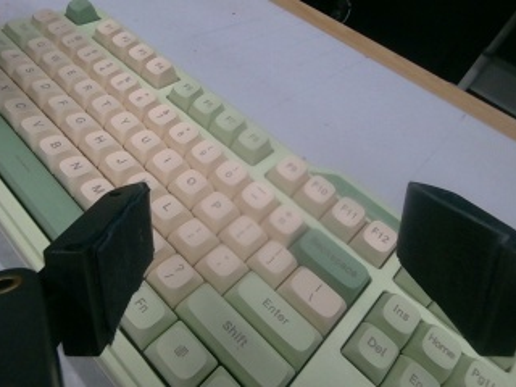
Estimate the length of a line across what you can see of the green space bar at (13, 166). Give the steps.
Physical size: about 1.7 cm
Opposite edges: (1, 177), (31, 153)
Size in pixels = sqrt((31 - 1)^2 + (177 - 153)^2) = 38 px
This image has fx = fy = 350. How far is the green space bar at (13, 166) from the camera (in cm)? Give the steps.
Depth = focal length * physical size / size in pixels = 350 * 1.7 / 38 = 15.7 cm
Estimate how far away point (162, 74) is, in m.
0.226
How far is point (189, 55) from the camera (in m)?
0.318
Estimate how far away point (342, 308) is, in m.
0.152
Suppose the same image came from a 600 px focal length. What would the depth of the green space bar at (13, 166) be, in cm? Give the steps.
Depth = focal length * physical size / size in pixels = 600 * 1.7 / 38 = 26.8 cm
